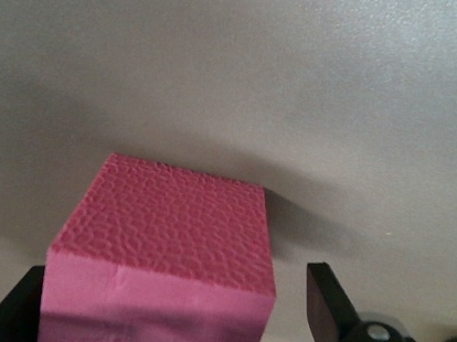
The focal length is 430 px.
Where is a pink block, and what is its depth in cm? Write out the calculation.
Position in the image: (159, 289)
Endpoints: (46, 262), (274, 284)
Span in the image = √((274 − 46)² + (284 − 262)²) = 229 px
Physical span ≈ 5.9 cm
Distance = focal length × physical span / span in the image = 430 × 5.9 / 229 = 11.1 cm
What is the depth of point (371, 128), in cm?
15.2
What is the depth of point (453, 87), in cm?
14.5
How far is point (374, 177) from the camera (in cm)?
15.8
